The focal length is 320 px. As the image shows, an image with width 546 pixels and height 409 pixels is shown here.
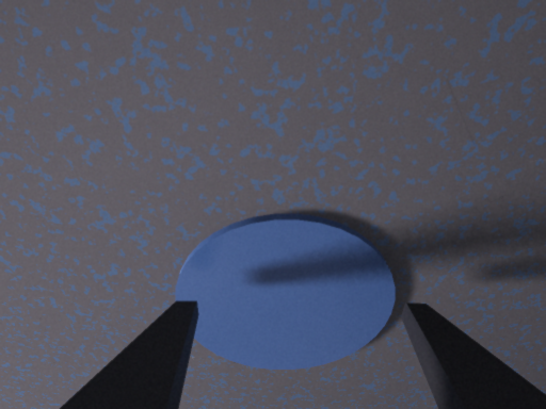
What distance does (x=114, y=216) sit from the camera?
0.118 metres

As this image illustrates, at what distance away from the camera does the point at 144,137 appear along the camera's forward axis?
0.335ft

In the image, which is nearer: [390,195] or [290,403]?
[390,195]

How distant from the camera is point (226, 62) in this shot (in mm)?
90

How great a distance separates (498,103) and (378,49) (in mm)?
41

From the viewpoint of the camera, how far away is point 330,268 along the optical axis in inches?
4.99

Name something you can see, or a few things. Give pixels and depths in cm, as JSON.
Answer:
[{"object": "coaster", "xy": [287, 291], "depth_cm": 13.3}]

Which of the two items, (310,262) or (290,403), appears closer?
(310,262)

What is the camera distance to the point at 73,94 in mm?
95

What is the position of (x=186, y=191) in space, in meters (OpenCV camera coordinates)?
(-0.030, -0.005, 0.113)

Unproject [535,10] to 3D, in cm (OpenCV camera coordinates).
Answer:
(6.8, -5.0, 8.4)

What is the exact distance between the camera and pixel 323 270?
12.7 cm

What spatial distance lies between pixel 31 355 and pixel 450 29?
0.223 m

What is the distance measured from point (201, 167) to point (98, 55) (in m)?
0.042

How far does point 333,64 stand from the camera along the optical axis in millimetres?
91

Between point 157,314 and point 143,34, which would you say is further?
point 157,314

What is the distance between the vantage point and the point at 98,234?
123mm

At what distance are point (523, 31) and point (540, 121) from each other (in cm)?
2.9
